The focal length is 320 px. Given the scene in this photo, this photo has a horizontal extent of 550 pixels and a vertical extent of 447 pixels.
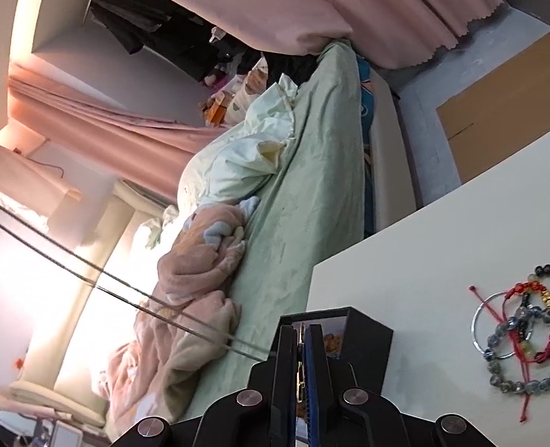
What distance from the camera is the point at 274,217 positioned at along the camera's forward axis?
667 millimetres

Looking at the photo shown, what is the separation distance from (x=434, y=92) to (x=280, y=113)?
0.691 m

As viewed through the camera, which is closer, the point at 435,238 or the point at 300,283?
the point at 435,238

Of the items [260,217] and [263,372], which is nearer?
[263,372]

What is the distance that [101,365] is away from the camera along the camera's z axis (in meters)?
1.318

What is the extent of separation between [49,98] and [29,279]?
4.147ft

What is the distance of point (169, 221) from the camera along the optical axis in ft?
7.168

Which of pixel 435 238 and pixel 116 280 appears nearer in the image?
pixel 435 238

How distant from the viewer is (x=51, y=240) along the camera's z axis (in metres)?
1.788

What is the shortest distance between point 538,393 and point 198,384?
549 mm

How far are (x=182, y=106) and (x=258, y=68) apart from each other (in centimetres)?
83.2

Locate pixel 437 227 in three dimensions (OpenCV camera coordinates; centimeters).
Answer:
(15.1, 0.1, 26.8)

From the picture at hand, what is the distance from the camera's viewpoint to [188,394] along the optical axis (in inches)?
20.40

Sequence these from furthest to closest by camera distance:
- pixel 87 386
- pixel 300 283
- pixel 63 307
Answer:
pixel 63 307 > pixel 87 386 > pixel 300 283

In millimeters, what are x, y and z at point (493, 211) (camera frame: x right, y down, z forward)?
(179, -15, 218)

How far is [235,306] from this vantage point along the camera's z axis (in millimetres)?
552

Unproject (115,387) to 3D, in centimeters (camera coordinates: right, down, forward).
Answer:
(-71.7, 69.5, 113.2)

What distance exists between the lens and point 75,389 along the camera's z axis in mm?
1456

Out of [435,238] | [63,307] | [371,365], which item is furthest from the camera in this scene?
[63,307]

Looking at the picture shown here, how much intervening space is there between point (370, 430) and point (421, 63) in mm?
1729

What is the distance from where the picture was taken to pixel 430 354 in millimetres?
205

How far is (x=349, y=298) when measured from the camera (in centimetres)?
32.6

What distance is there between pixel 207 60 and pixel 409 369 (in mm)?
2309
